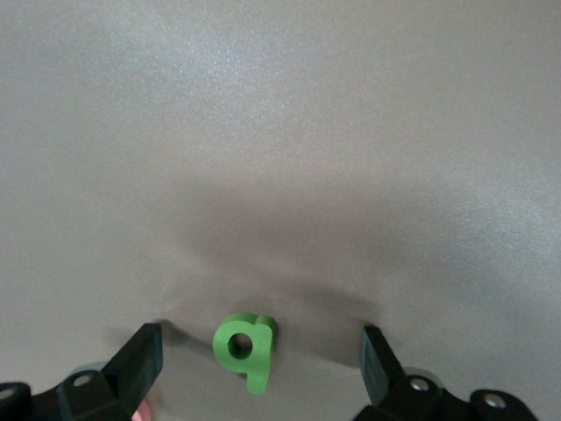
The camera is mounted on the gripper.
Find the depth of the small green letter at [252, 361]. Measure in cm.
Approximately 14.1 centimeters.

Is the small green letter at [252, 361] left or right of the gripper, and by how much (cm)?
Roughly 0.3 centimeters left for the small green letter at [252, 361].

